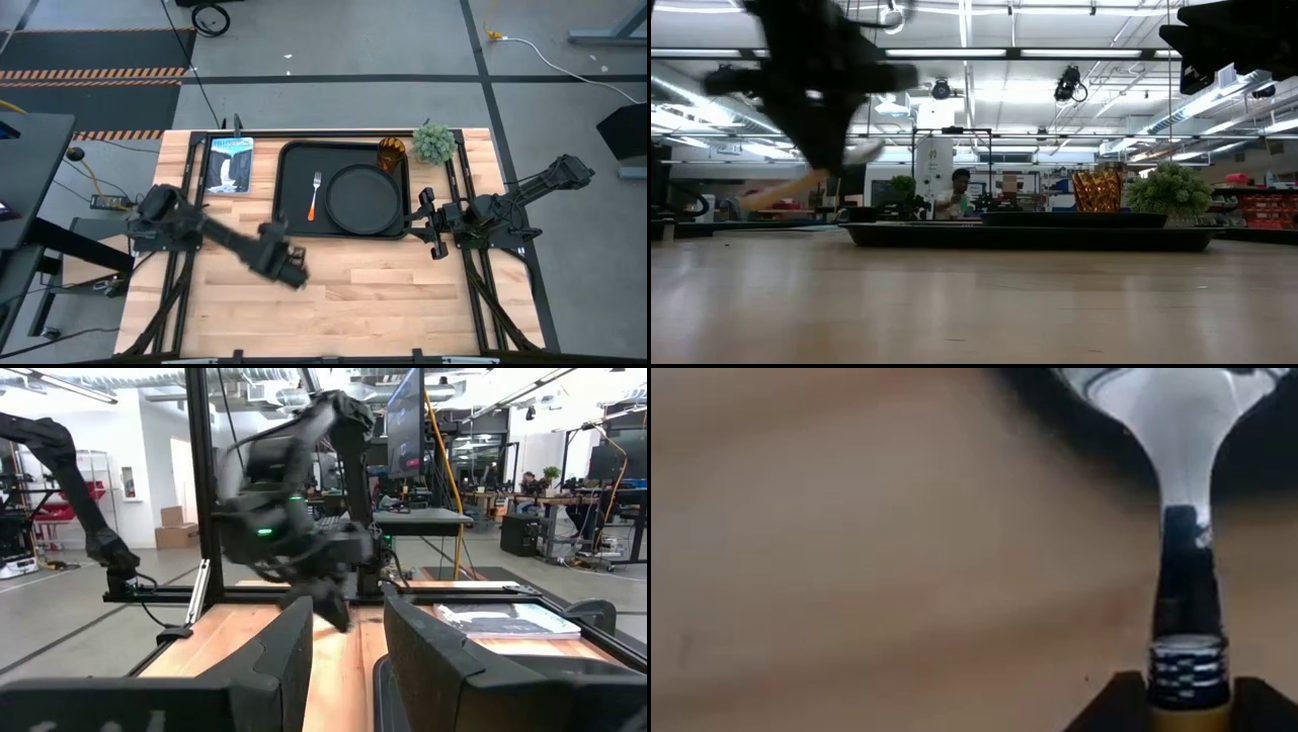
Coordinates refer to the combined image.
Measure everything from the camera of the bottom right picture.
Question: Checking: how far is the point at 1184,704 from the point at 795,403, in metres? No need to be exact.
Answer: approx 0.14 metres

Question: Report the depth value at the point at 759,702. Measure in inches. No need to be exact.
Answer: That's 8 inches.

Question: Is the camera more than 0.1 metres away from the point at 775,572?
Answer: Yes.

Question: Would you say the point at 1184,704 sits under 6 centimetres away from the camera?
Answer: No.

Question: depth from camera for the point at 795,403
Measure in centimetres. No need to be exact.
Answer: It's roughly 20 centimetres from the lens.

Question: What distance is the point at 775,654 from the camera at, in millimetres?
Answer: It's about 193 millimetres away.

